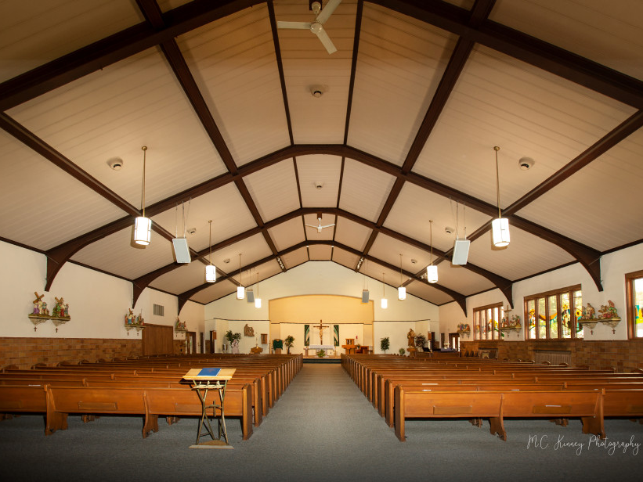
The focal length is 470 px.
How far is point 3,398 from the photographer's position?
19.4 feet

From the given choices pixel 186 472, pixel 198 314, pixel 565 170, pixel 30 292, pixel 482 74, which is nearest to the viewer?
pixel 186 472

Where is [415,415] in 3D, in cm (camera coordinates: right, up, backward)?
(112, -209, -561)

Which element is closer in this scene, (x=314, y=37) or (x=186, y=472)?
(x=186, y=472)

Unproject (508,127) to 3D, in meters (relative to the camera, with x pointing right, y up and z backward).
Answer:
(3.00, 1.82, -7.51)

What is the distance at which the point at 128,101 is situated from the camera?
7044 mm

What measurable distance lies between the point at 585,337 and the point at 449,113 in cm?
721

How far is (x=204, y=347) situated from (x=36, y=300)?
47.6ft

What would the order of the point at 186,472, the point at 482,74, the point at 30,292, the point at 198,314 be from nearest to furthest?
the point at 186,472 < the point at 482,74 < the point at 30,292 < the point at 198,314

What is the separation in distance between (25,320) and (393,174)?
8.75 m

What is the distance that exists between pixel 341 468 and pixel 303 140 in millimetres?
7824

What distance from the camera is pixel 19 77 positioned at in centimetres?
573

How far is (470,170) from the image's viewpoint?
9.56 meters

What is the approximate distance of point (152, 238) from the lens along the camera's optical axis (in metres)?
13.4

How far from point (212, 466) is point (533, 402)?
149 inches

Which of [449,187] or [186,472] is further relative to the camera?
[449,187]

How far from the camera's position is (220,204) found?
41.6 feet

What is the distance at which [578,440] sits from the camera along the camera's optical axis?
558 cm

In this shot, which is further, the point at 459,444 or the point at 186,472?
the point at 459,444

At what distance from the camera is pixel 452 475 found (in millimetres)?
4253

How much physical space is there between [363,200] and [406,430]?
8.63 m

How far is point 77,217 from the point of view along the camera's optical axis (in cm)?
1021

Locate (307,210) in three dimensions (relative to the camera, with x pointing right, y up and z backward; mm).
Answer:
(-485, 1043, -16268)
